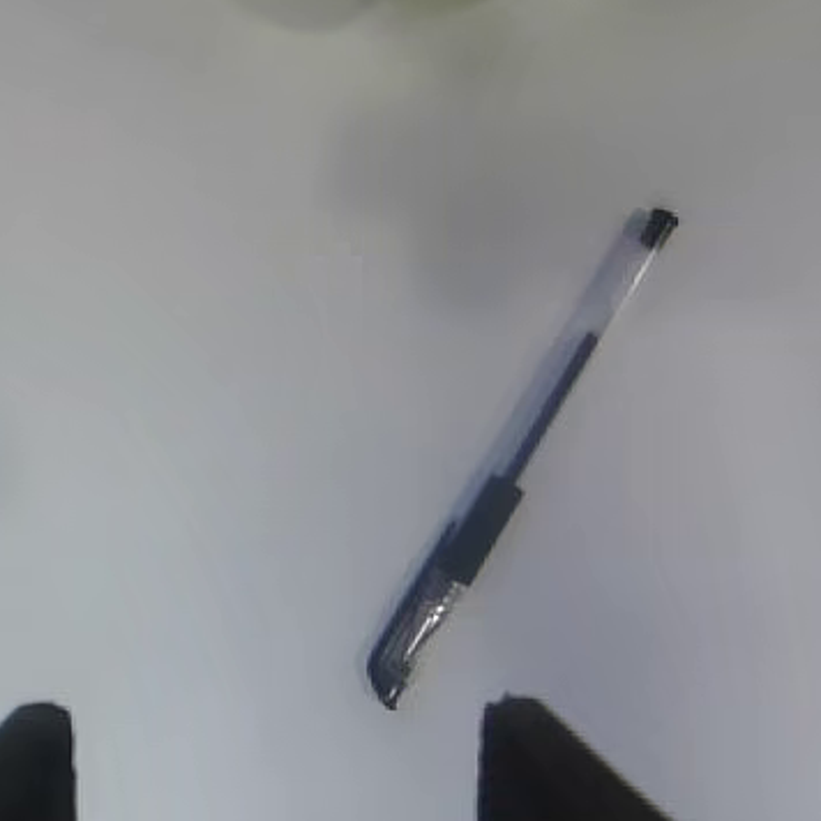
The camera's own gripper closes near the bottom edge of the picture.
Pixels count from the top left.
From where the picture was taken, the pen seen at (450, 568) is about 11.8 in away.
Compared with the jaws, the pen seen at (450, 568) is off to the right.
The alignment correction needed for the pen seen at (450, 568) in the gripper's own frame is 1.9 in right and 2.2 in down.
